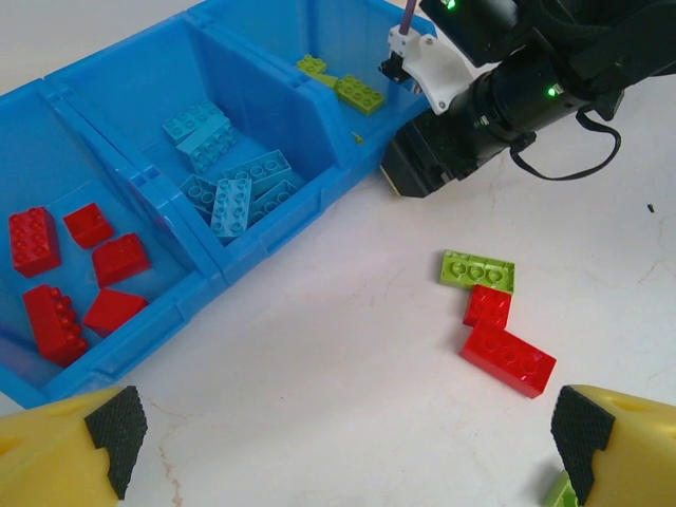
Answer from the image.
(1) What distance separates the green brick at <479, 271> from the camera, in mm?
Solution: Looks like 374 millimeters.
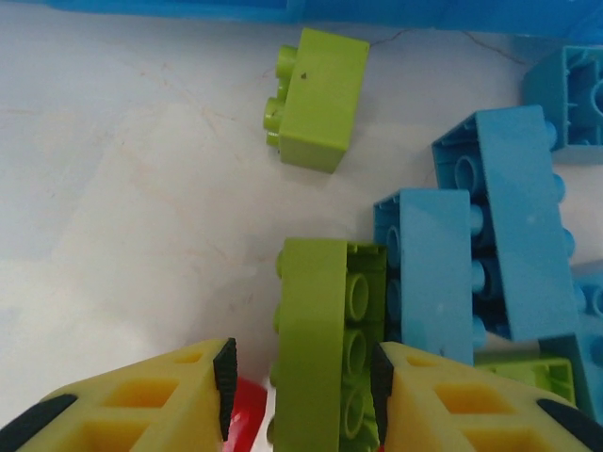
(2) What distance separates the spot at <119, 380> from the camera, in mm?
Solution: Looks like 68 millimeters.
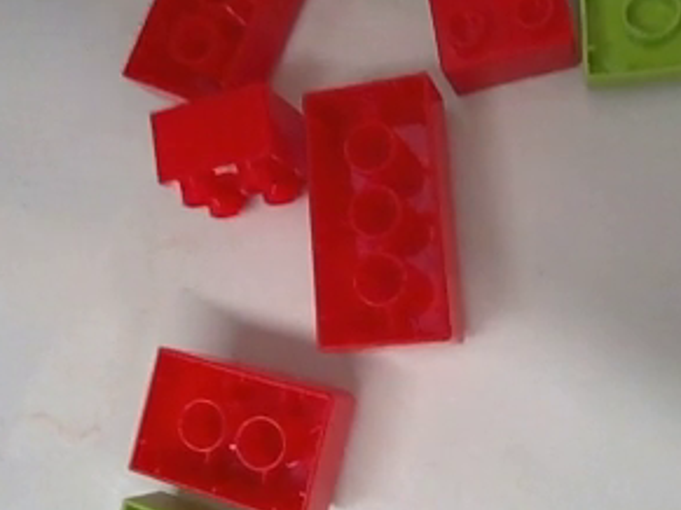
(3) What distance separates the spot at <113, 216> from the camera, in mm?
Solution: Looks like 264 millimeters.
